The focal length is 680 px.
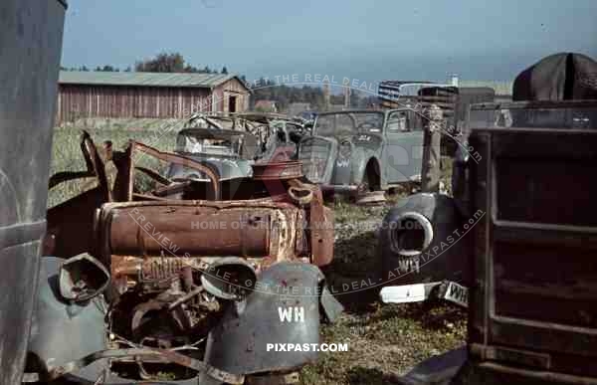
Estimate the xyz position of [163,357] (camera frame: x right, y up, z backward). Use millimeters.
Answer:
(-645, -790, -3262)

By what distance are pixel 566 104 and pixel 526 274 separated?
2.56 metres

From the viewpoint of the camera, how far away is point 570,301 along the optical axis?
9.23 feet

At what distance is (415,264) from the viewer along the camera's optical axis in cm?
490

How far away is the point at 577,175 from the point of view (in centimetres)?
277

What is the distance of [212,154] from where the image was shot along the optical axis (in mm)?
9547

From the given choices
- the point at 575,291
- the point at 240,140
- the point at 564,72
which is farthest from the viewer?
the point at 240,140

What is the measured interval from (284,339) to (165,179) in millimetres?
2463

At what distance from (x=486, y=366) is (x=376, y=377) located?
1.18 metres

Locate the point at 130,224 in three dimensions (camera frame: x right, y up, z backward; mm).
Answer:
(-1075, -204, -4371)

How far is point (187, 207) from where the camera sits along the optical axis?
4500 millimetres

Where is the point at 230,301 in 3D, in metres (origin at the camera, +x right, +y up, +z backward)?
(-0.37, -0.59, -3.65)

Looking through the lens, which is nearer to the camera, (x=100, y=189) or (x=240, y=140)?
(x=100, y=189)

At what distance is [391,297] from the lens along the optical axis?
3955mm

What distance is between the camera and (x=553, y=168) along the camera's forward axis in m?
2.82

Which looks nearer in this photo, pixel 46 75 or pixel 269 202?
pixel 46 75

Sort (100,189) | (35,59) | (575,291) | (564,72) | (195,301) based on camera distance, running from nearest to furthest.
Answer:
1. (35,59)
2. (575,291)
3. (195,301)
4. (100,189)
5. (564,72)

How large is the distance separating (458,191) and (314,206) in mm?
1005

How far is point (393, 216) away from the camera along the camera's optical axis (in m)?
5.12

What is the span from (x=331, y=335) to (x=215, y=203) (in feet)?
4.01

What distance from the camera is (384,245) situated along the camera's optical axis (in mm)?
5133

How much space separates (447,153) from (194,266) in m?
12.0

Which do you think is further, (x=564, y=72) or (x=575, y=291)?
(x=564, y=72)
